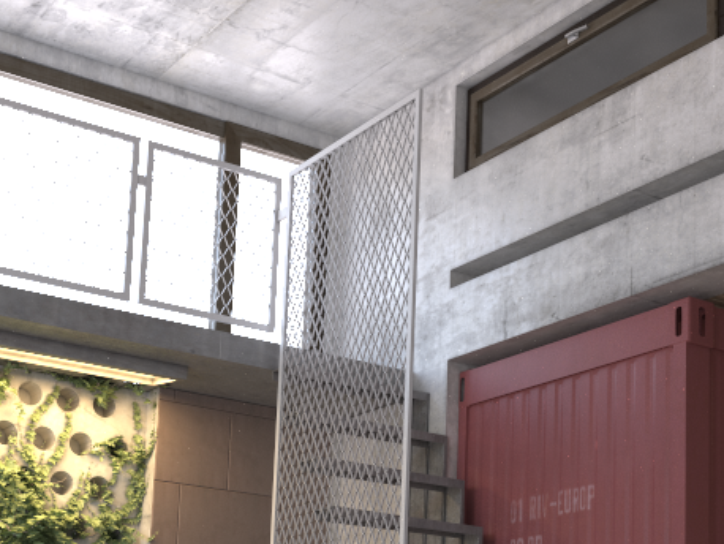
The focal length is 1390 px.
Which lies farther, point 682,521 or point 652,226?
point 652,226

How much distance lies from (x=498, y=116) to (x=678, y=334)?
78.9 inches

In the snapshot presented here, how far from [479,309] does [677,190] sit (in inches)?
58.0

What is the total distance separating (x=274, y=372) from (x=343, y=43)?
2.08 meters

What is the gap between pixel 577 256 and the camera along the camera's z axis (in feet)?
24.4

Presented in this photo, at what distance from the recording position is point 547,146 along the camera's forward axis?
7.90 metres

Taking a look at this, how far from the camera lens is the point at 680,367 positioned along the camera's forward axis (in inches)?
265

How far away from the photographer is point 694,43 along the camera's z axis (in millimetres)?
7146

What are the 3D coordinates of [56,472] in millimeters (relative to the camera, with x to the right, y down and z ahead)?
(-1810, 1181, 8253)

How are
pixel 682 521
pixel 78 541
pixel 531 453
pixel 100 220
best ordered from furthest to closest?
pixel 100 220, pixel 78 541, pixel 531 453, pixel 682 521

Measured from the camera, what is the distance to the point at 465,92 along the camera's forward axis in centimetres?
890

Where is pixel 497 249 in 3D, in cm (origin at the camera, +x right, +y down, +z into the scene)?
(78, -13, 811)

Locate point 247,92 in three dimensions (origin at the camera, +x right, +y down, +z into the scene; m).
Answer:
(-0.73, -1.13, 9.43)

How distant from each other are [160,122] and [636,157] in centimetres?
340

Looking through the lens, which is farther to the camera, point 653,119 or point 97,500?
point 97,500

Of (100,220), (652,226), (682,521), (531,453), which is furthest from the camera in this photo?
(100,220)

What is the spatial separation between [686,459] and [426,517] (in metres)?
2.05

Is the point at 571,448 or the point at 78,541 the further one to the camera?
the point at 78,541

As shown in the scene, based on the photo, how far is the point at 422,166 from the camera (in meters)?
9.01

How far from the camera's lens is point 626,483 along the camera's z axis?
271 inches

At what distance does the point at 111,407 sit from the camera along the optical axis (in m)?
8.62

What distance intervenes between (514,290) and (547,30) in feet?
4.89

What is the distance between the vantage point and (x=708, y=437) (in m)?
6.66
